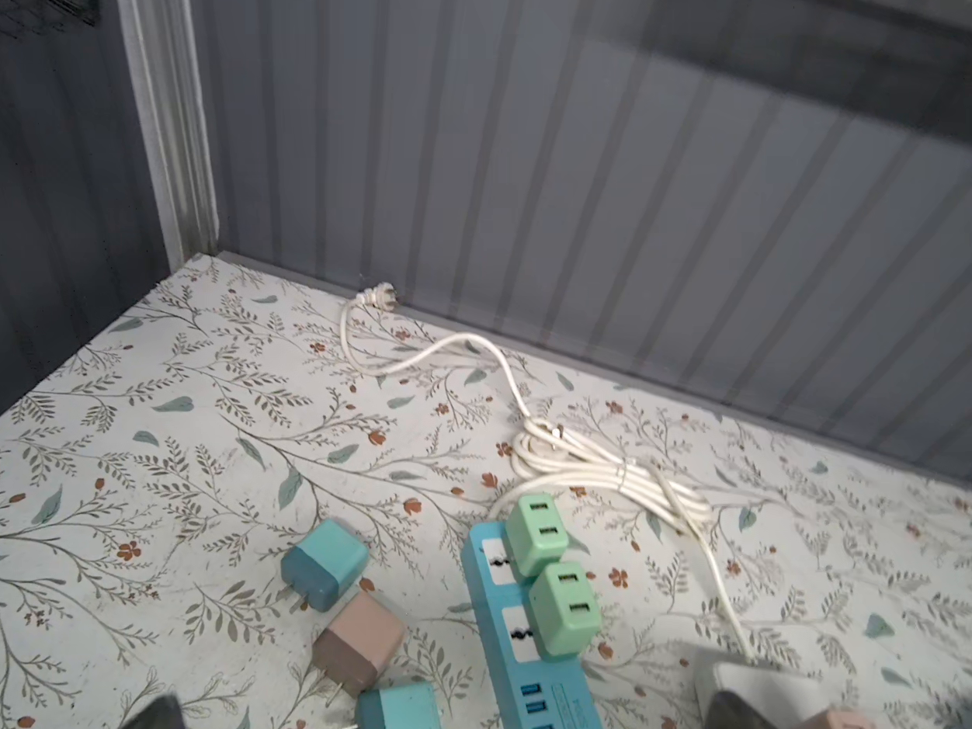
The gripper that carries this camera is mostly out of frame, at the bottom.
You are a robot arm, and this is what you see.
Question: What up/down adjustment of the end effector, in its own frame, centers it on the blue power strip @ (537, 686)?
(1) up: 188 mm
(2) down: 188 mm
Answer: 2

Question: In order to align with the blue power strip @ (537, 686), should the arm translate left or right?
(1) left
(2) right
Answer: 2

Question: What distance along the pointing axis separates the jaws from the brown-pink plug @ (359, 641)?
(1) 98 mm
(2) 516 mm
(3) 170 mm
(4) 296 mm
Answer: 3

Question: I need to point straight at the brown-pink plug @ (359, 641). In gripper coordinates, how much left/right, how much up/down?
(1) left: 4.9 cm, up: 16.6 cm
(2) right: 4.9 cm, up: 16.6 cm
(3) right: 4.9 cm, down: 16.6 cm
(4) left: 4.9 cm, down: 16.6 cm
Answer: 4

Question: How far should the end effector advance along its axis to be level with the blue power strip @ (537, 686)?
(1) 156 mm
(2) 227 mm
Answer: 1

